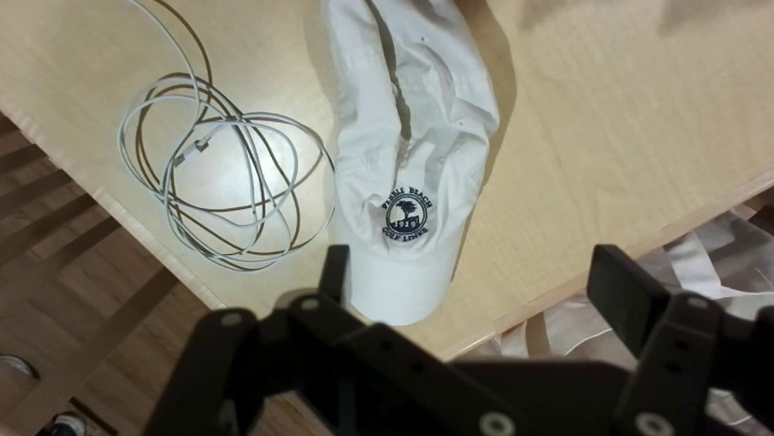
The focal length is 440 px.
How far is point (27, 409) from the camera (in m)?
0.43
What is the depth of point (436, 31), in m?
0.29
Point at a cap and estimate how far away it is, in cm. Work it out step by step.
Position in the image: (418, 114)
Edges: (337, 163), (486, 156)
Size in pixels = √((486 − 337)² + (163 − 156)²) = 149 px
Real size ≈ 12.2 cm
Depth = focal length × real size ÷ size in pixels = 440 × 12.2 ÷ 149 = 36.0 cm
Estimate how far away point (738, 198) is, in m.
0.39
